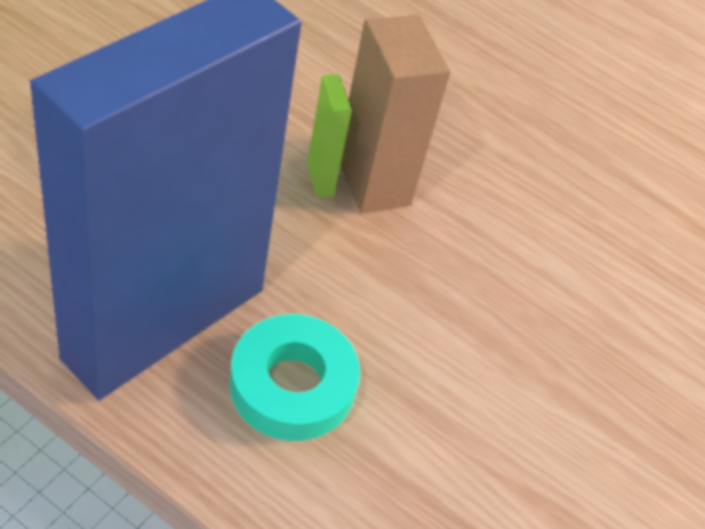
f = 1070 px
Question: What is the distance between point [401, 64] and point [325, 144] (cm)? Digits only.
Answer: 7.9

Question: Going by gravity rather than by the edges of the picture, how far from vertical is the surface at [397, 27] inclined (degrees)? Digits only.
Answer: 90

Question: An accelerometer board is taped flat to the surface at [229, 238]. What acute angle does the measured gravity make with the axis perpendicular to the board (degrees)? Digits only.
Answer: 90

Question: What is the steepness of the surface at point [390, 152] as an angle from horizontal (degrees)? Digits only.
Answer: 90

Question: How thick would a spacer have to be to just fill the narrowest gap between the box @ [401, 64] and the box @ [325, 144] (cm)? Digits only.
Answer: 1.0

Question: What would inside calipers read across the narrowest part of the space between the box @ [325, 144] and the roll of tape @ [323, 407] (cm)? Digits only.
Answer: 10.5

